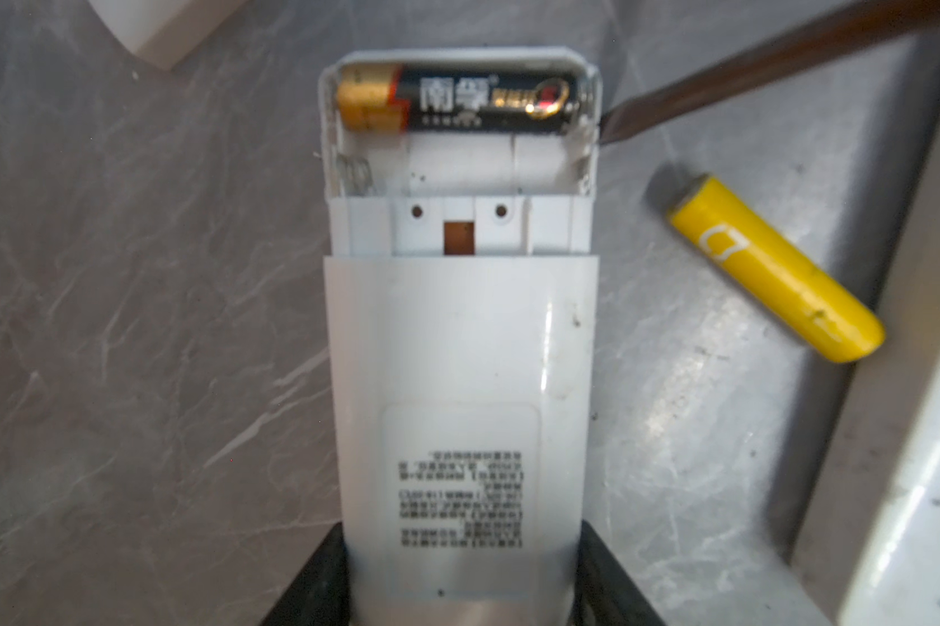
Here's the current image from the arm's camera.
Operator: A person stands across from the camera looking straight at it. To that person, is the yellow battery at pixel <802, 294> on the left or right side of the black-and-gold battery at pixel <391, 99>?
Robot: Left
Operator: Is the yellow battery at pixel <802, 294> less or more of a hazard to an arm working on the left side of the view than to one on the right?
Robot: Less
